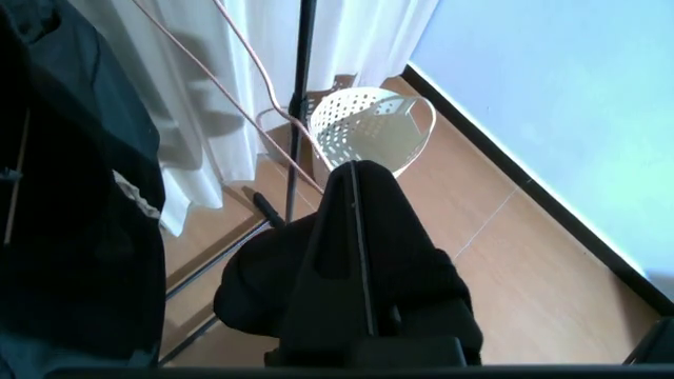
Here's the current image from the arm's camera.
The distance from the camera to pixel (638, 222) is 1.299 m.
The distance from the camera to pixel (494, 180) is 1.599 m.
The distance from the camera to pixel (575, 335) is 1.337 m.
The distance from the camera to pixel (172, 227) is 1.144 m.
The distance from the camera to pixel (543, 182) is 1.504 m.
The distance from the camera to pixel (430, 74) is 1.620 m.
